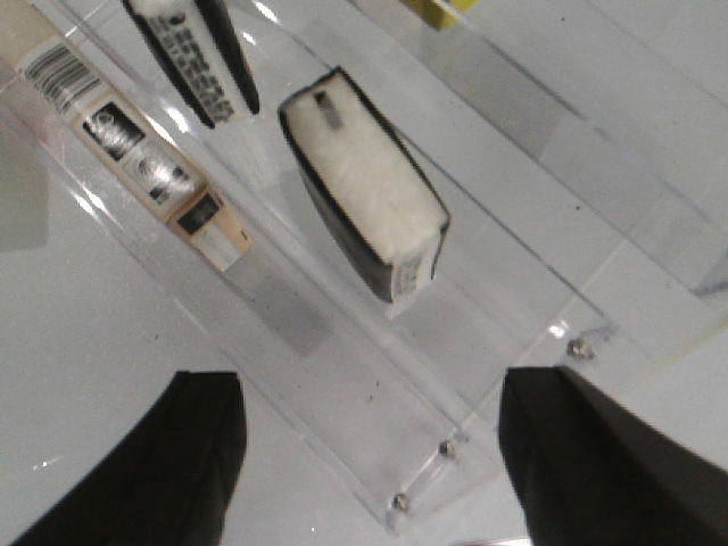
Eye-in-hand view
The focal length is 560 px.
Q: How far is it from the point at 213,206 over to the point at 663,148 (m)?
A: About 0.246 m.
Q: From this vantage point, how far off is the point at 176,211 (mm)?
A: Roughly 211 mm.
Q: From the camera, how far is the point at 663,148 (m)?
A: That's 0.312 m.
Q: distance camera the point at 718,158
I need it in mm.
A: Roughly 311 mm.
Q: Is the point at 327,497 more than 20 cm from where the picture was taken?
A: yep
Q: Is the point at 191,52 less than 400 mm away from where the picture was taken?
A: yep
